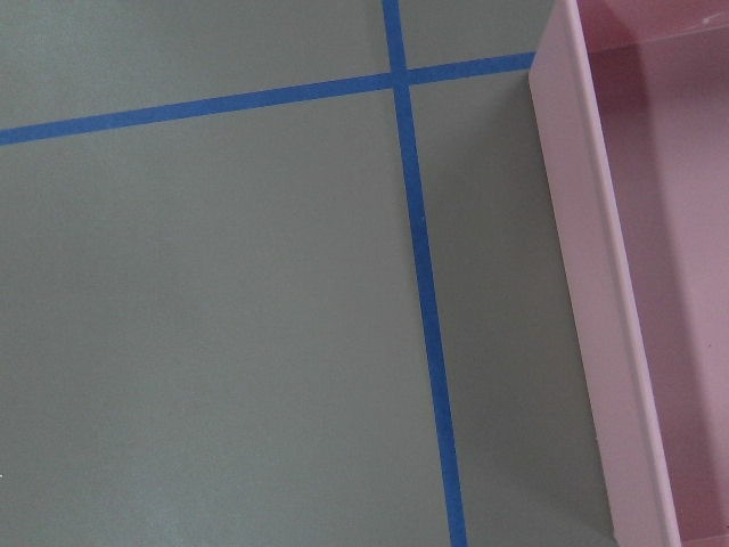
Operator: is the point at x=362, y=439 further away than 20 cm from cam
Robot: yep
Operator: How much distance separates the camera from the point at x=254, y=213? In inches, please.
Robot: 13.3 in
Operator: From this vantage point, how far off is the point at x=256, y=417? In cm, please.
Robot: 33.7 cm
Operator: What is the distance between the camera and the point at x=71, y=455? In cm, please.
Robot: 34.4 cm
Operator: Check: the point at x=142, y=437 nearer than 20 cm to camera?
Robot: nope
